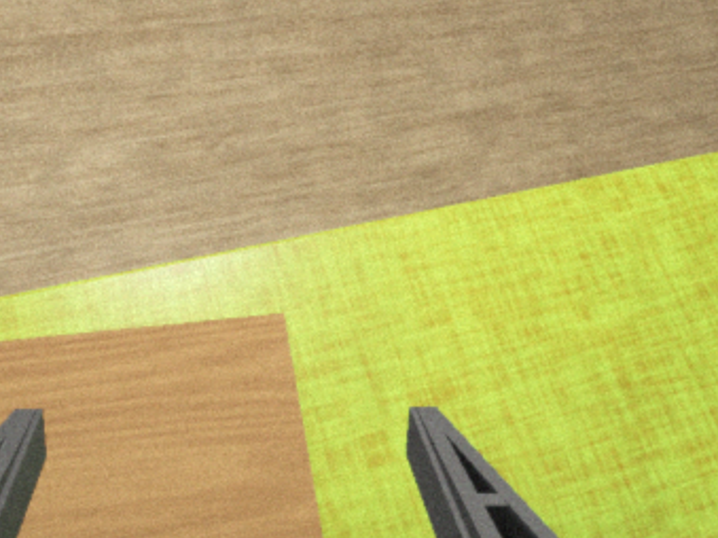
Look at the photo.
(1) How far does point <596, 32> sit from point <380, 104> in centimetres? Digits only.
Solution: 49.5
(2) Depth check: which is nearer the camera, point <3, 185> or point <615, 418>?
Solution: point <615, 418>
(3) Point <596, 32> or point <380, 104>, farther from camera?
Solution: point <596, 32>
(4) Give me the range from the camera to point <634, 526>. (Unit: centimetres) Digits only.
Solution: 40.1
